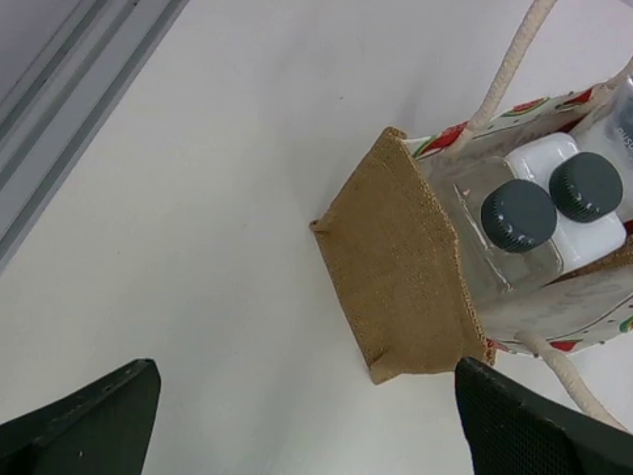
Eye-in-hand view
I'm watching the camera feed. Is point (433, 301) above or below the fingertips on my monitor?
above
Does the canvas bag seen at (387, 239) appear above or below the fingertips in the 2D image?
above
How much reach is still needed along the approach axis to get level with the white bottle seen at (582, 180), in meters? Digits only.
0.137
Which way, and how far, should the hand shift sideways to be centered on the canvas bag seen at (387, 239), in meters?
0.054 right
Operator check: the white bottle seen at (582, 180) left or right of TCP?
right
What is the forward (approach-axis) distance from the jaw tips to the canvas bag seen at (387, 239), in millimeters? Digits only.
163
